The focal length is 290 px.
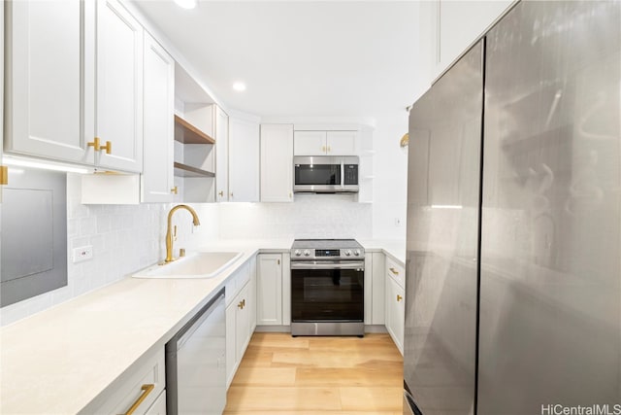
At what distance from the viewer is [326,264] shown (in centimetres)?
296

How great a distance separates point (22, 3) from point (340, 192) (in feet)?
9.37

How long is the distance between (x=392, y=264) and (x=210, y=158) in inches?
77.1

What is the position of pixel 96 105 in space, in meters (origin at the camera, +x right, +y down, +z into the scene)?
(-0.85, -0.40, 1.15)

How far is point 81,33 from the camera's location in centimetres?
107

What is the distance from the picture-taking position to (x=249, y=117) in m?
3.28

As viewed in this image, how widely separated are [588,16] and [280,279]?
293cm

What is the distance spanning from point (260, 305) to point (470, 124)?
9.29ft

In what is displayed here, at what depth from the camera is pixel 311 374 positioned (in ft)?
7.66

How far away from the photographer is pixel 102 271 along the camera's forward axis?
1589 mm

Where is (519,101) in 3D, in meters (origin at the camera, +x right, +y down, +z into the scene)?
(0.35, -0.18, 0.49)

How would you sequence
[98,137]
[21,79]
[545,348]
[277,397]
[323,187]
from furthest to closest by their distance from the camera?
1. [323,187]
2. [277,397]
3. [98,137]
4. [21,79]
5. [545,348]

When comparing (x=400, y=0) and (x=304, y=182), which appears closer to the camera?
(x=400, y=0)

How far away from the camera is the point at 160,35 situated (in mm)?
1646

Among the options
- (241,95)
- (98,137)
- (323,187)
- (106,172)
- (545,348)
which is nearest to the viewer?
(545,348)

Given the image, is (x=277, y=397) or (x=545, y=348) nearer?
(x=545, y=348)

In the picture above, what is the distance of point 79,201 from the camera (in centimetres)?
143

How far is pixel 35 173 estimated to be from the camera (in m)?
1.21

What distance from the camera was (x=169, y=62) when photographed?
1758mm

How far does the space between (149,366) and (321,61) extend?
1954mm

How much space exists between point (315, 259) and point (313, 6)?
2.17 m

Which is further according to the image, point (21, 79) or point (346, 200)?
point (346, 200)

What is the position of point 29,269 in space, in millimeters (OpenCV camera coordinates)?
(-1131, 250, 1167)
